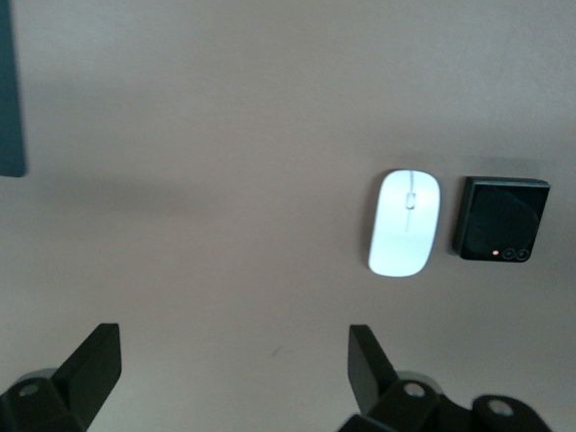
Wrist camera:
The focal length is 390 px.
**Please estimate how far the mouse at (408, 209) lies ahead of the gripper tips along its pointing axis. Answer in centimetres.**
20.6 centimetres.

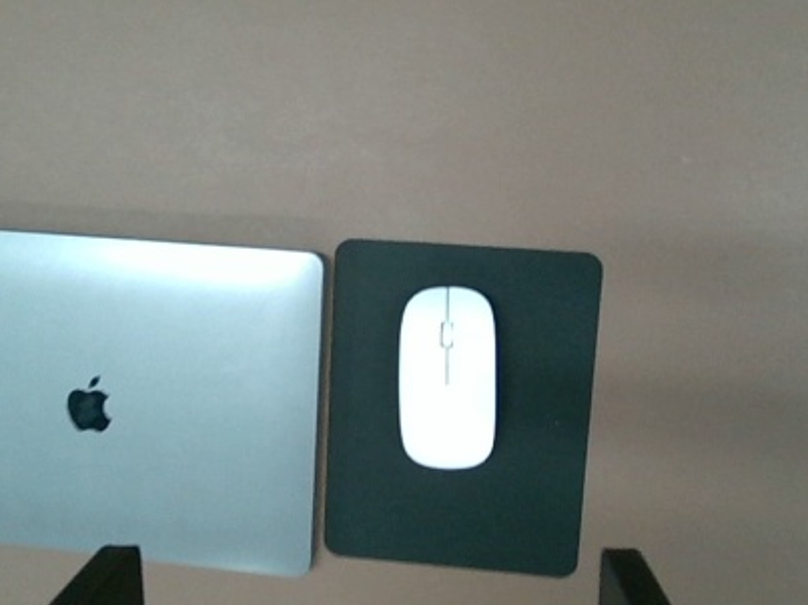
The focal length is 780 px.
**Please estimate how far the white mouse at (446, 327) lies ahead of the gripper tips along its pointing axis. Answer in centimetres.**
31.0 centimetres.

